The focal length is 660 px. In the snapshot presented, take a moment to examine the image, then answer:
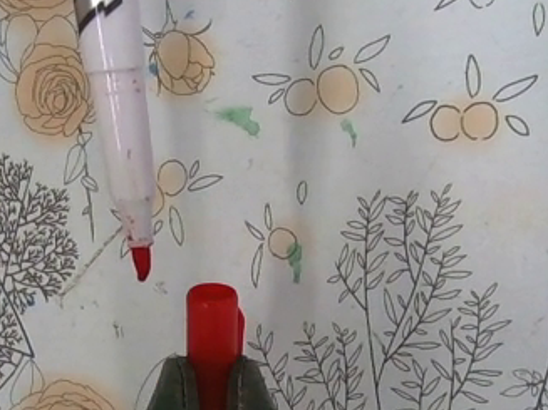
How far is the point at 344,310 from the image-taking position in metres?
0.17

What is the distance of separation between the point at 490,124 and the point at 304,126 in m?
0.05

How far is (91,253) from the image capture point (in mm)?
189

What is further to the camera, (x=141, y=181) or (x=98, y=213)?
(x=98, y=213)

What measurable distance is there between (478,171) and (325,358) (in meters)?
0.06

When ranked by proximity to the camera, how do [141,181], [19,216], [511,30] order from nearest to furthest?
[141,181] < [511,30] < [19,216]

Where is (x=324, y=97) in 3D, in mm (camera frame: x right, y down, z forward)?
(13, -28, 180)

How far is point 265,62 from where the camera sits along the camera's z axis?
0.602 feet

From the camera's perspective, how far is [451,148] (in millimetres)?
173

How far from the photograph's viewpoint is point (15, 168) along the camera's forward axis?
195 mm

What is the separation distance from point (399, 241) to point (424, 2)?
0.06m

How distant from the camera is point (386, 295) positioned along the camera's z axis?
0.17 meters

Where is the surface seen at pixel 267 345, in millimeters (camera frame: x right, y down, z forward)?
(-2, 38, 178)

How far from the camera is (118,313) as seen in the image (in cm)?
18.6

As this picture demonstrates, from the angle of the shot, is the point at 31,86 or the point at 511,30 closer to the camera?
the point at 511,30

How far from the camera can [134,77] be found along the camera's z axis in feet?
0.34

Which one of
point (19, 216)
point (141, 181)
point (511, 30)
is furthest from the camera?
point (19, 216)

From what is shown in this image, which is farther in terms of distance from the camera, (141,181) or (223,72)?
(223,72)

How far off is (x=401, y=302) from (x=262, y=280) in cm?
3.7

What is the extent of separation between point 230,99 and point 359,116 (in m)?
0.04

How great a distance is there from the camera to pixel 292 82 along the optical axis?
182mm

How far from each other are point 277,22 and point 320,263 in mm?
66

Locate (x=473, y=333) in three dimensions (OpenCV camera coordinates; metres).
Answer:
(0.050, 0.033, 0.168)
